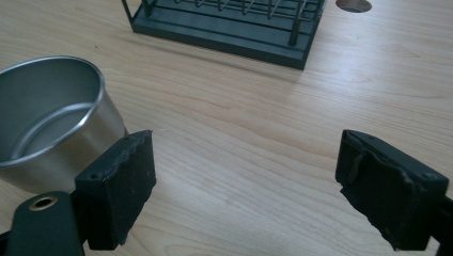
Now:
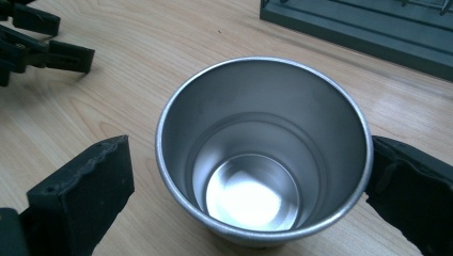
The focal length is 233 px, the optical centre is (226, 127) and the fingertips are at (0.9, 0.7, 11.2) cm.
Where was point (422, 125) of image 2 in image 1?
[244, 97]
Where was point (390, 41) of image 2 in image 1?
[234, 39]
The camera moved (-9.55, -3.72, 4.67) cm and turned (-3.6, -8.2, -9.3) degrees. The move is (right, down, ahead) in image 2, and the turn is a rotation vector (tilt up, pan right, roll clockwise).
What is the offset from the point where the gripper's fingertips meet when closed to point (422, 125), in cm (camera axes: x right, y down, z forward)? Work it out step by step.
Match in image 1: (244, 97)
Lens distortion: small
Without the rotation = (244, 97) rotated by (3.6, 8.2, 9.3) degrees = (284, 87)
Parallax in x = 284 − 422 = -138 px
Pixels from centre = 284 − 226 = 58 px
Depth = (focal length × move right − pixels from centre × move ahead) / parallax = (233 × (-9.55) − 58 × 4.67) / (-138) = (-2225.15 − 270.86) / (-138) = -2496.01 / (-138) = 18.1 cm
Right of the camera ≈ 15.4 cm
Down from the camera ≈ -0.2 cm
From the fingertips = (right, down, depth) − fingertips = (15.4, -0.2, 18.1) − (0.9, 0.7, 11.2) = (14.5, -0.9, 6.9) cm
Would closing now pinch that exact spot? no
